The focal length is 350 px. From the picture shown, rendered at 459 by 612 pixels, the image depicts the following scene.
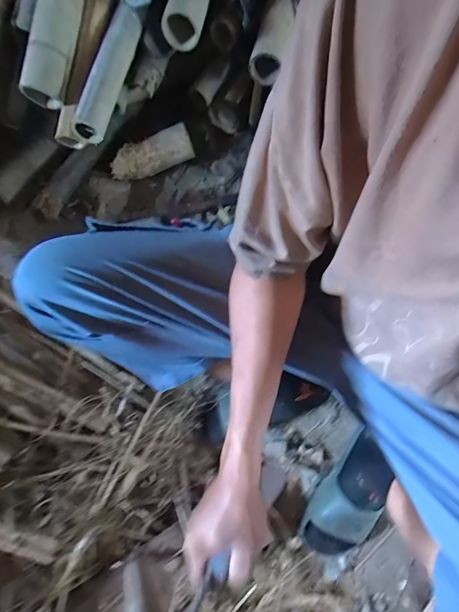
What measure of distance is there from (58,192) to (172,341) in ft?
1.80

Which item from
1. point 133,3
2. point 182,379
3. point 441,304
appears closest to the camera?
point 441,304

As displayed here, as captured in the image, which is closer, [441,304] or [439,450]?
[441,304]

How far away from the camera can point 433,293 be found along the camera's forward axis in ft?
0.88

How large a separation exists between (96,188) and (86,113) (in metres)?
0.24

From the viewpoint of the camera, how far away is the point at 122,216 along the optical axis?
848mm

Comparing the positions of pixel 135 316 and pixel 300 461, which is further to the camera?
pixel 300 461

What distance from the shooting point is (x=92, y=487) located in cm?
62.9

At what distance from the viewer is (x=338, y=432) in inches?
27.40

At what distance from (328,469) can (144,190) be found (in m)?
0.75

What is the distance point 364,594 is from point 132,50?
3.670ft

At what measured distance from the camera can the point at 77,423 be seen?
2.161 ft

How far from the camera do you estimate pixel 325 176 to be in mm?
251

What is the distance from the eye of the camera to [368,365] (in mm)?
399

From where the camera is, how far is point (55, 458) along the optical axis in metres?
0.66

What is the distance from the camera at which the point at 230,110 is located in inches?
31.09

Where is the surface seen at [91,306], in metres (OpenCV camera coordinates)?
(-0.166, 0.001, 0.417)

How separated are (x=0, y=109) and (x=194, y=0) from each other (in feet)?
1.36

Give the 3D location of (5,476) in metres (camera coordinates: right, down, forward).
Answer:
(-0.406, 0.310, 0.628)

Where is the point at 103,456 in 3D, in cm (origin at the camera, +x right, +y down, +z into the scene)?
(-23.4, 27.8, 64.1)

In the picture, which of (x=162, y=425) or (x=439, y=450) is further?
(x=162, y=425)

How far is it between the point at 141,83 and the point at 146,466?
0.78 metres

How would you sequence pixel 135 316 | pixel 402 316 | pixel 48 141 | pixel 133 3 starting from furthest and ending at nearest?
pixel 48 141
pixel 133 3
pixel 135 316
pixel 402 316
